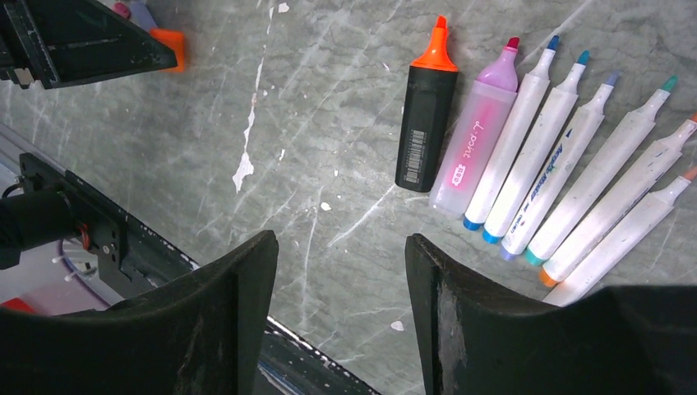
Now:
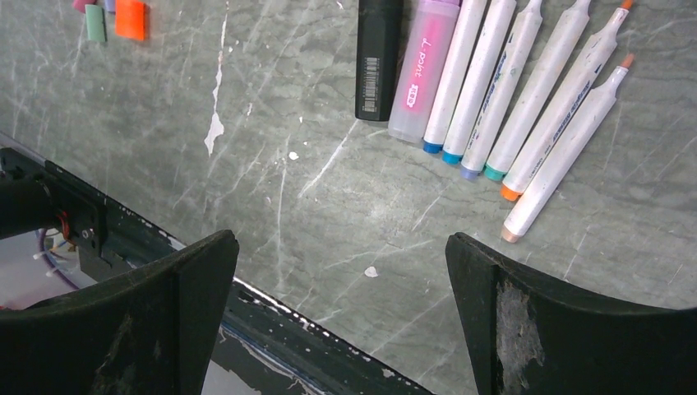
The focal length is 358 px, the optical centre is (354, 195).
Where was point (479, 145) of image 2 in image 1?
[524, 232]
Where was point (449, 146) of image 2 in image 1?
[492, 227]
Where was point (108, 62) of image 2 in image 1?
[134, 86]
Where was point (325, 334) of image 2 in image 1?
[346, 374]
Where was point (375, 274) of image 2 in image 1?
[401, 328]
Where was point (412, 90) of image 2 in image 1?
[458, 169]
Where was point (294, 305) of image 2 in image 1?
[316, 343]
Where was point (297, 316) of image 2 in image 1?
[319, 354]
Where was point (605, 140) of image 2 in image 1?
[655, 241]
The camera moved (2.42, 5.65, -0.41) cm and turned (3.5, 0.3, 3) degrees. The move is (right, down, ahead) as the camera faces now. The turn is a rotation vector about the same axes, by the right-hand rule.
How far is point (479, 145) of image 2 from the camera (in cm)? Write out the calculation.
In image 1: (524, 232)
Lens distortion: small
Corrected for the turn = (524, 232) rotated by (-3.5, -0.3, -3) degrees = (525, 245)
Parallax in y = 245 − 145 = 100 px
Pixels from centre = 245 − 195 = 50 px
Depth = (focal length × move down − pixels from centre × move ahead) ÷ parallax = (358 × 5.65 − 50 × (-0.41)) ÷ 100 = (2022.7 − (-20.5)) ÷ 100 = 2043.2 ÷ 100 = 20.4 cm
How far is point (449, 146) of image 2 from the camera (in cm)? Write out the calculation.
In image 1: (492, 227)
Lens distortion: small
Corrected for the turn = (492, 227) rotated by (-3.5, -0.3, -3) degrees = (493, 242)
Parallax in y = 242 − 146 = 96 px
Pixels from centre = 242 − 195 = 47 px
Depth = (focal length × move down − pixels from centre × move ahead) ÷ parallax = (358 × 5.65 − 47 × (-0.41)) ÷ 96 = (2022.7 − (-19.27)) ÷ 96 = 2041.97 ÷ 96 = 21.3 cm
